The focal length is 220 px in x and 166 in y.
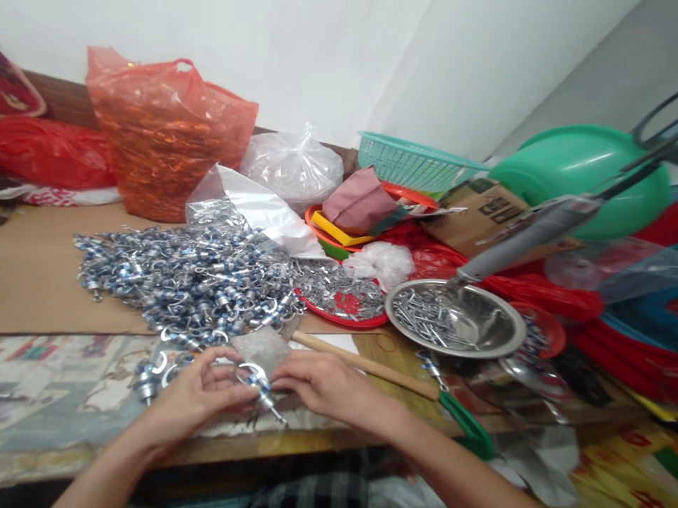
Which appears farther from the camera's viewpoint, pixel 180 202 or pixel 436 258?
pixel 436 258

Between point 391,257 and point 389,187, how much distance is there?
21.3cm

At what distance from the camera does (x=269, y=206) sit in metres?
0.503

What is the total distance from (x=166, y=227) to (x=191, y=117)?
0.300m

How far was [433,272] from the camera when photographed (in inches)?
22.97

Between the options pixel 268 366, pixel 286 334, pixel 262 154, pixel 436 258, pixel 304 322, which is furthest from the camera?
pixel 436 258

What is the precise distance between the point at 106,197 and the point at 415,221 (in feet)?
2.600

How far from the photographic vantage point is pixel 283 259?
0.467 m

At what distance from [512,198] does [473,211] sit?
6.4cm

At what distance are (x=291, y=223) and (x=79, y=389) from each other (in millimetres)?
484

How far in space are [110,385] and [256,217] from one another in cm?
41.7

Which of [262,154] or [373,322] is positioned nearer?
[373,322]

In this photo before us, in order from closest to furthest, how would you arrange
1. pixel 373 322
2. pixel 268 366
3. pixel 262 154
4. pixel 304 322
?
1. pixel 268 366
2. pixel 304 322
3. pixel 373 322
4. pixel 262 154

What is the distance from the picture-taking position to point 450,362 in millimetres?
455

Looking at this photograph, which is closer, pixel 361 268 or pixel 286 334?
pixel 286 334

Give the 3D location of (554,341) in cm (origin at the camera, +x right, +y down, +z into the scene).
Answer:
(41.8, 23.6, 55.2)

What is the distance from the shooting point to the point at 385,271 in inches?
21.58

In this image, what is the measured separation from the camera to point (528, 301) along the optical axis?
57.3cm

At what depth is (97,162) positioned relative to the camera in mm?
414

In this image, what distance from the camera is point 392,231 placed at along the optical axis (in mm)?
619

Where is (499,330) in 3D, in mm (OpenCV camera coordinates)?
(293, 193, 498)

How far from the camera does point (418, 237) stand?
0.643 metres

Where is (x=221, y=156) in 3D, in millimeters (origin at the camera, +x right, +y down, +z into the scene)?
(-247, -273, 433)
